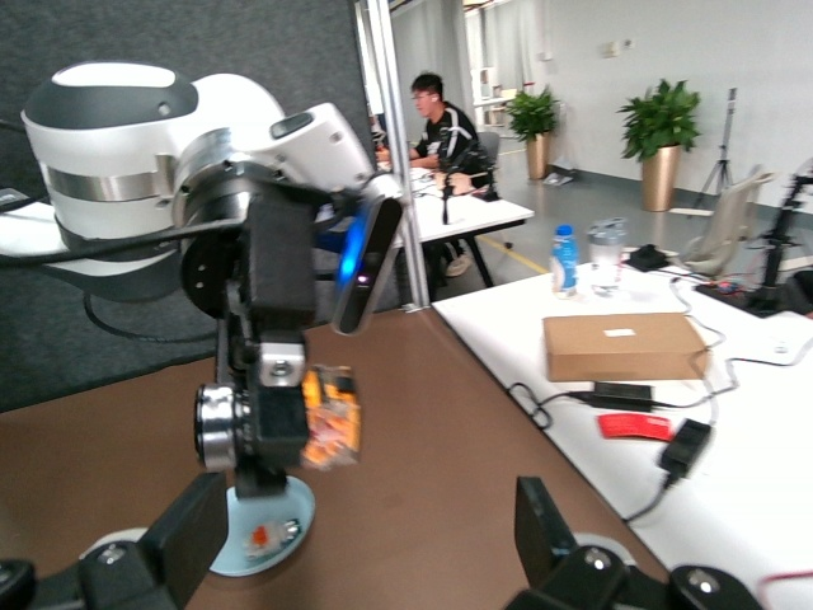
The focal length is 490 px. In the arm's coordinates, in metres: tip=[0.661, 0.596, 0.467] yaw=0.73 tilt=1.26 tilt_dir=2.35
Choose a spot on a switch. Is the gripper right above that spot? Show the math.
Switch: pixel (332, 417)
Spot straight below the gripper: below the picture
Offset right in the picture ≈ -0.036 m
Offset up in the picture ≈ 0.090 m
Picture right, in the arm's axes = (cos(yaw), sin(yaw)) = (cos(0.73), sin(0.73)) = (0.745, 0.667)
Picture up, in the arm's axes = (-sin(yaw), cos(yaw)) = (-0.667, 0.745)
Move = offset right × picture right + offset up × picture up = -0.036 × (0.745, 0.667) + 0.090 × (-0.667, 0.745) = (-0.087, 0.043) m
Target = tip + move = (0.661, 0.596) + (-0.087, 0.043) = (0.574, 0.639) m
Length of the move = √((-0.087)² + 0.043²) = 0.097 m
Lined up (within 0.02 m)? 0.097 ≥ 0.02, so no
